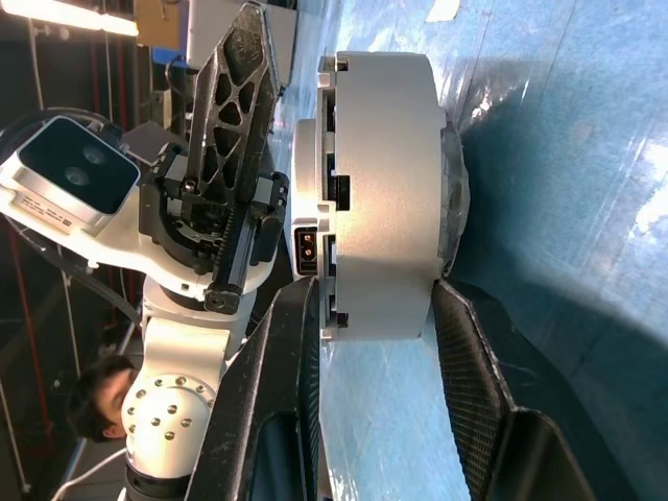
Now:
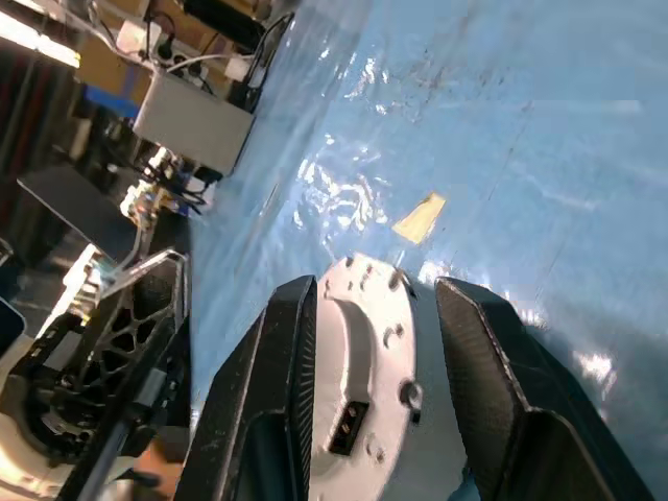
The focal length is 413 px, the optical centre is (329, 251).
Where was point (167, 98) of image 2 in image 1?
[207, 20]
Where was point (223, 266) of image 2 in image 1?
hidden
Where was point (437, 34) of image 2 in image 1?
out of view
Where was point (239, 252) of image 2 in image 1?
hidden
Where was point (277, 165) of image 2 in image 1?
[321, 44]
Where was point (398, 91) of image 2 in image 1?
out of view
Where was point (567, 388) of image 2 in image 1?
on the gripper
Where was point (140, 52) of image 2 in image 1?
out of view
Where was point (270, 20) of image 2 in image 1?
out of view
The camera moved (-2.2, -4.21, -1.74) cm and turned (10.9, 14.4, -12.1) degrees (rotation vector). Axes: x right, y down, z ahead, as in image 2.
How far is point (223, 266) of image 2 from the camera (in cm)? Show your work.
Match in image 1: hidden, so can't triangulate
Depth by eye ≈ 49.9 cm
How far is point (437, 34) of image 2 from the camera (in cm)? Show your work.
Match in image 1: out of view, so can't triangulate
Depth by eye ≈ 23.7 cm
